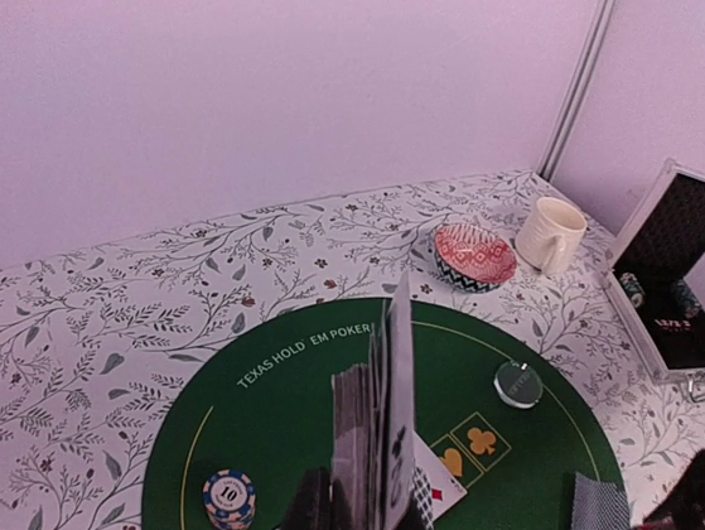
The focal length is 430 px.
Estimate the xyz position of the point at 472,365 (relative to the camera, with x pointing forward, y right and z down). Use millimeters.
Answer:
(472, 138, 115)

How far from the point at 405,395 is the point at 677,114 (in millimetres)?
876

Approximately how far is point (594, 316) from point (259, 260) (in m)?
0.492

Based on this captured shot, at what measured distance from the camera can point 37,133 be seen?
15.30 inches

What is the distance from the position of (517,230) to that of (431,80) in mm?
293

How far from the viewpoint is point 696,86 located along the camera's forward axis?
572mm

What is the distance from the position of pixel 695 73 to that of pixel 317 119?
700 mm

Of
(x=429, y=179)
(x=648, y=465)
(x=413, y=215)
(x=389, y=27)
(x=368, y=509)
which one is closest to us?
(x=368, y=509)

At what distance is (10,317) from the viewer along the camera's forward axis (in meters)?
0.405

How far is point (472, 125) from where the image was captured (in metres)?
0.741

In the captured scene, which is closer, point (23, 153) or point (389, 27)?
point (23, 153)

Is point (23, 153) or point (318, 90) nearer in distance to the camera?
point (23, 153)

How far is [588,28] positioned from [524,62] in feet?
0.681

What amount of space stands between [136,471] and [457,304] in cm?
42.0

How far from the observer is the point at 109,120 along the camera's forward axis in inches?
17.00

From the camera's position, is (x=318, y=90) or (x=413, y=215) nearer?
(x=318, y=90)

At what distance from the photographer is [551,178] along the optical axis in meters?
0.939

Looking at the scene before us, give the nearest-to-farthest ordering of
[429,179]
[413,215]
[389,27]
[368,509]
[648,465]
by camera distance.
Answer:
[368,509] → [648,465] → [389,27] → [413,215] → [429,179]

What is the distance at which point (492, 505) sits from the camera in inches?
13.60

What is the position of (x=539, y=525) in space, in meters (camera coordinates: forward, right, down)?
(0.331, 0.178, 0.247)

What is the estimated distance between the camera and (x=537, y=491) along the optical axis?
35.9 centimetres

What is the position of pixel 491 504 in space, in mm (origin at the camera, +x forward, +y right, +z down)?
(346, 130, 223)

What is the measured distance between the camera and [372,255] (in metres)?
0.594
